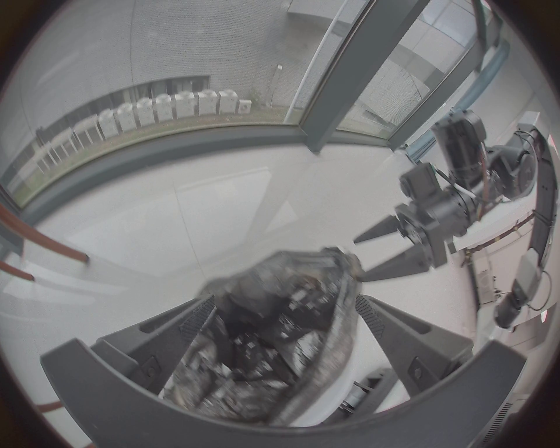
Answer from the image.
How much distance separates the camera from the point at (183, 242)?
34.9 centimeters.

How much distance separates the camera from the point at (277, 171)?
56.6 centimeters.

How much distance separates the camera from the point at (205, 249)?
36.2 centimeters.

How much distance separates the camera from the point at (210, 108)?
41.5 centimeters.

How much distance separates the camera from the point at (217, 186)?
45.2 centimeters.

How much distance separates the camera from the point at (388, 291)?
51.6 centimeters.

